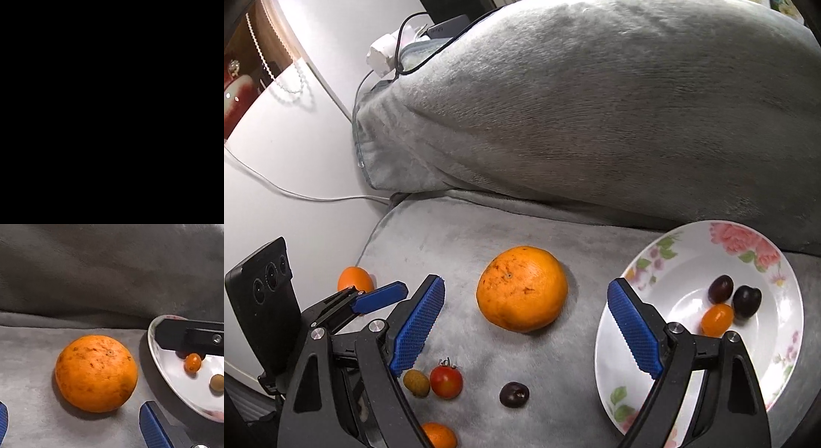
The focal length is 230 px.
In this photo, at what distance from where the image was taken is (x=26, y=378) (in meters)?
0.201

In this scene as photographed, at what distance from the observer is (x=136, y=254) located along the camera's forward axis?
231 mm

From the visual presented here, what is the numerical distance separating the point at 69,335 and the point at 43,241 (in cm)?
11.7

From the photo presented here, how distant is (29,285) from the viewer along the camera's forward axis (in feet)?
0.726

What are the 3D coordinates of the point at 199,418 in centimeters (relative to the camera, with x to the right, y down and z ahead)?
(11.2, 9.9, 25.8)

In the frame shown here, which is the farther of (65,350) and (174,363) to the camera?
(174,363)

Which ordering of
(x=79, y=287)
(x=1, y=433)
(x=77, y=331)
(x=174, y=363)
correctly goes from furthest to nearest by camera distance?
(x=174, y=363) → (x=77, y=331) → (x=79, y=287) → (x=1, y=433)

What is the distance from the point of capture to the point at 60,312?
276mm

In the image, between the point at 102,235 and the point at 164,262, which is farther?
the point at 164,262

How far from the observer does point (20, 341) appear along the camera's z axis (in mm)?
229

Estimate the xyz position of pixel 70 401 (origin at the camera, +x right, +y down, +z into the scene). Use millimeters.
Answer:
(-34, 55, 185)

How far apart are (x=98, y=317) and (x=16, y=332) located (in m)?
0.111

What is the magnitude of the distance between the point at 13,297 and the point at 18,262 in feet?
0.160

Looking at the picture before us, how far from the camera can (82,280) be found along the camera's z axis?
0.234 metres

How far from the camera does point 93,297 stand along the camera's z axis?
261mm

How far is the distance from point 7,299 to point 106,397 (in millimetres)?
148

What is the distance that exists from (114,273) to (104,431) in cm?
15.9

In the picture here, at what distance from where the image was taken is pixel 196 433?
0.780 feet

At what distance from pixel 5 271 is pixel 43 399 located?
0.126 metres

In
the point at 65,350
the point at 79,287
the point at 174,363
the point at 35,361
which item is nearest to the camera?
the point at 65,350

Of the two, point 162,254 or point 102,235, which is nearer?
point 102,235

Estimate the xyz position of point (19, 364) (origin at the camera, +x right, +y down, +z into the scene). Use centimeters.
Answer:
(-8.8, 2.8, 20.8)

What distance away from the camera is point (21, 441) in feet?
0.514
